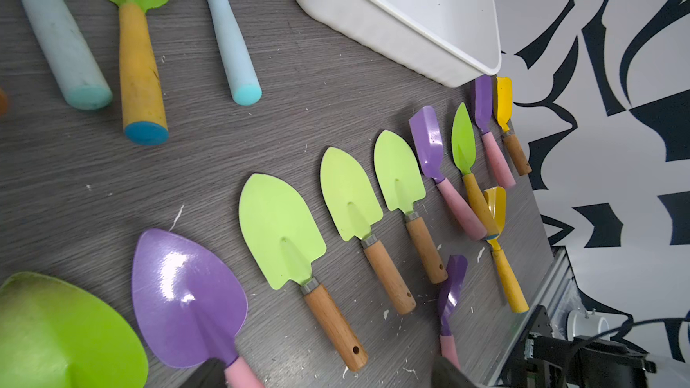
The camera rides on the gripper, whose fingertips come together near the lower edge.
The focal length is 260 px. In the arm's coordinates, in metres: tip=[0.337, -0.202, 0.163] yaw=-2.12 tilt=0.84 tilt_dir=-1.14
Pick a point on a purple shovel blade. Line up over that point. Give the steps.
Purple shovel blade: pixel (187, 292)
Where the gripper would land: (230, 324)
Offset right in the image ≈ -0.034 m
Offset up in the image ≈ 0.025 m
Image right, in the arm's axes = (cos(yaw), sin(yaw)) = (cos(-2.12), sin(-2.12)) = (-0.522, -0.853)
Image up, in the arm's axes = (-sin(yaw), cos(yaw)) = (0.853, -0.522)
Move = offset right · image right + offset up · image up = -0.034 · (-0.522, -0.853) + 0.025 · (0.853, -0.522) = (0.039, 0.016) m
New position = tip + move = (0.337, -0.202) + (0.039, 0.016) = (0.376, -0.186) m
Length of the move = √(0.039² + 0.016²) = 0.042 m
Already lined up (within 0.02 m)? 0.042 ≥ 0.02, so no
